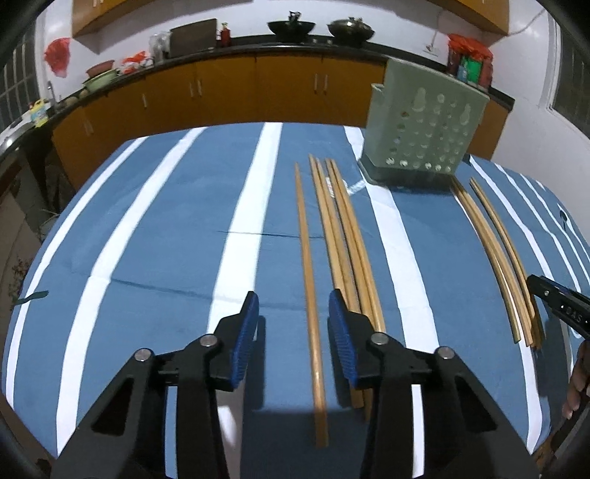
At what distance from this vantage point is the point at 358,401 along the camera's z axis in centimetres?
10.0

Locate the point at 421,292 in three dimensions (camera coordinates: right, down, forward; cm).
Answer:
(9.8, 4.1, 15.3)

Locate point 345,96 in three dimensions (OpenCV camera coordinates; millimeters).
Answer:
(302, -846, 1133)

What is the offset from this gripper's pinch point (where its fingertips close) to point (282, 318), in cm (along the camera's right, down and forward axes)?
(-0.7, 1.6, 0.9)

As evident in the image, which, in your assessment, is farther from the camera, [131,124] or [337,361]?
[131,124]

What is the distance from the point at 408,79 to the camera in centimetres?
14.4

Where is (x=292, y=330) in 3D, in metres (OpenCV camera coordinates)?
(-0.001, 0.057, 0.135)

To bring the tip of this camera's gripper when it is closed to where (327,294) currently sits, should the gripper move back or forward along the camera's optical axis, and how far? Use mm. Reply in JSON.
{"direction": "forward", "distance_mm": 22}

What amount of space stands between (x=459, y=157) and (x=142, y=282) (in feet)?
1.174

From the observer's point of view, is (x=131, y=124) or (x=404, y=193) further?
(x=131, y=124)

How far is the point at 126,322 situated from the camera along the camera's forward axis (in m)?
0.126

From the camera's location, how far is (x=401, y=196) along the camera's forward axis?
0.229 metres

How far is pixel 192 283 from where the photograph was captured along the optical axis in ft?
0.499

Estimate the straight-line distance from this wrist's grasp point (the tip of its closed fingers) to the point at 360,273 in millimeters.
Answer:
57

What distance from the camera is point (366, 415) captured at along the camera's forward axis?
0.317ft

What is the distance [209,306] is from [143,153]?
0.971 feet

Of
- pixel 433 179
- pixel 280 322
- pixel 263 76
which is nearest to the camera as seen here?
pixel 280 322

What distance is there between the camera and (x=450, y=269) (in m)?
0.166

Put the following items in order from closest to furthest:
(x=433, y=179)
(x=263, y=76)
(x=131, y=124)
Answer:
(x=433, y=179) → (x=263, y=76) → (x=131, y=124)

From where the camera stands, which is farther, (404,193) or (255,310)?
(404,193)

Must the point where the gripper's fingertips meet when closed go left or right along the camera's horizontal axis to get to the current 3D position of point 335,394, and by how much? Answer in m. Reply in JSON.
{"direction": "right", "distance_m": 0.024}

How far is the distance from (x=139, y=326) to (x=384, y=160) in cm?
27.0

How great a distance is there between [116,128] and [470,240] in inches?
77.83

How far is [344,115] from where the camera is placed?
1.231 metres

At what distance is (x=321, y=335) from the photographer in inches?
5.24

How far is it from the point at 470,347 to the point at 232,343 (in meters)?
0.167

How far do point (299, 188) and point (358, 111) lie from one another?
4.199ft
